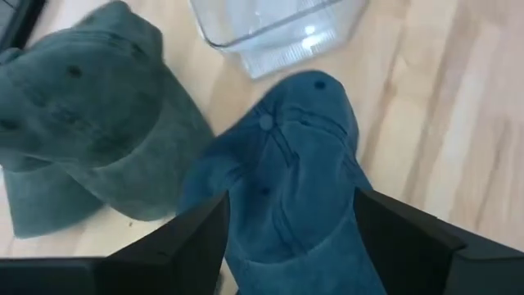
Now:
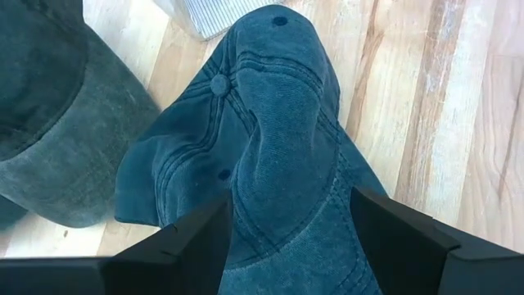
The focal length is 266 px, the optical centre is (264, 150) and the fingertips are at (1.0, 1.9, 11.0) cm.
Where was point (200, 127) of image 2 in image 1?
[248, 152]
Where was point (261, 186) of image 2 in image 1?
[299, 207]
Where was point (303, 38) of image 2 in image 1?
[336, 100]
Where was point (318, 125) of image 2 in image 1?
[342, 165]
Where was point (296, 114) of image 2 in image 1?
[328, 158]
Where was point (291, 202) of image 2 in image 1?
[320, 219]
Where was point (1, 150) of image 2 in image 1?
[103, 160]
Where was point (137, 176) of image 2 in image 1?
[199, 186]
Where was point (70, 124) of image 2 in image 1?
[151, 143]
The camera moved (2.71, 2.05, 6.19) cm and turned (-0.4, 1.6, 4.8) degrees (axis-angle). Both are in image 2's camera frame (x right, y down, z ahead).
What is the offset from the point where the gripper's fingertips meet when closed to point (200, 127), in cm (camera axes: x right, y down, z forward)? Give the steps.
Match in image 1: (248, 152)
Lens distortion: small
Without the rotation = (248, 152) rotated by (0.4, -1.6, -4.8) degrees = (241, 152)
Disparity in x = 241 − 200 = 41 px
Pixels from centre = 241 − 264 = -23 px
Depth = (focal length × move right − pixels from centre × move ahead) ÷ disparity = (266 × 2.71 − (-23) × 6.19) ÷ 41 = (720.86 − (-142.37)) ÷ 41 = 863.23 ÷ 41 = 21.1 cm
Right of the camera = (x − centre x) × depth ÷ focal length = (200 − 264) × 21.1 ÷ 266 = -5.1 cm
Down from the camera = (y − centre y) × depth ÷ focal length = (127 − 150) × 21.1 ÷ 266 = -1.8 cm
Offset = (right, down, depth) − fingertips = (-5.1, -1.8, 21.1) − (1.0, 1.9, 11.0) = (-6.1, -3.7, 10.1) cm
Would closing now pinch that exact spot? no
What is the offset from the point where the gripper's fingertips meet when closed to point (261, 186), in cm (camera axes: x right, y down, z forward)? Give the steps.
Match in image 1: (299, 207)
Lens distortion: small
Without the rotation = (299, 207) rotated by (0.4, -1.6, -4.8) degrees = (296, 202)
Disparity in x = 296 − 261 = 35 px
Pixels from centre = 296 − 264 = 32 px
Depth = (focal length × move right − pixels from centre × move ahead) ÷ disparity = (266 × 2.71 − 32 × 6.19) ÷ 35 = (720.86 − 198.08) ÷ 35 = 522.78 ÷ 35 = 14.9 cm
Right of the camera = (x − centre x) × depth ÷ focal length = (261 − 264) × 14.9 ÷ 266 = -0.2 cm
Down from the camera = (y − centre y) × depth ÷ focal length = (186 − 150) × 14.9 ÷ 266 = 2.0 cm
Offset = (right, down, depth) − fingertips = (-0.2, 2.0, 14.9) − (1.0, 1.9, 11.0) = (-1.2, 0.1, 3.9) cm
Would closing now pinch that exact spot? no
